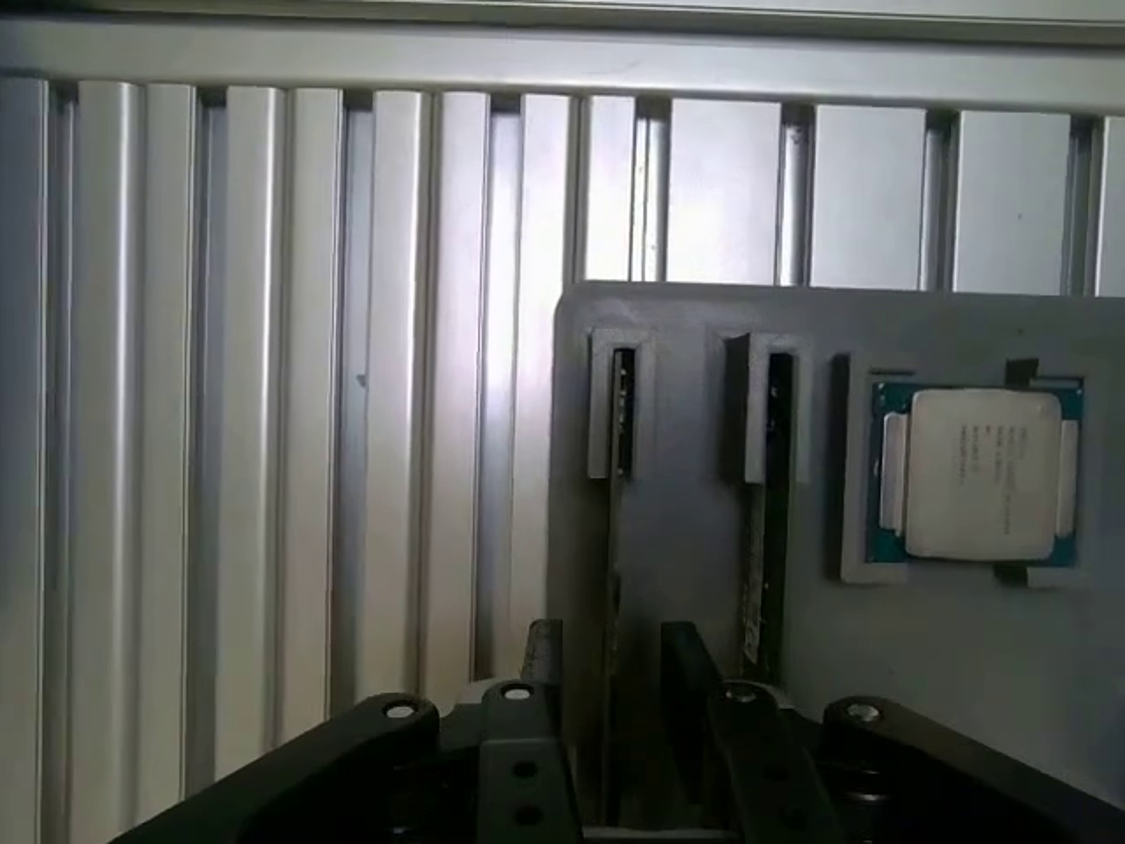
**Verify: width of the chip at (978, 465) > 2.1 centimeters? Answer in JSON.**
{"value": true}

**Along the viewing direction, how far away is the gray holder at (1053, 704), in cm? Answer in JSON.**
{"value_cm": 18.4}

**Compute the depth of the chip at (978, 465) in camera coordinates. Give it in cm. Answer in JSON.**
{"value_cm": 16.8}

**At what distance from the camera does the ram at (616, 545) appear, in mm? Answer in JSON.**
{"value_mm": 180}

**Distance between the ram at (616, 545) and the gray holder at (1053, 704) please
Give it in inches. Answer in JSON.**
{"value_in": 5.0}

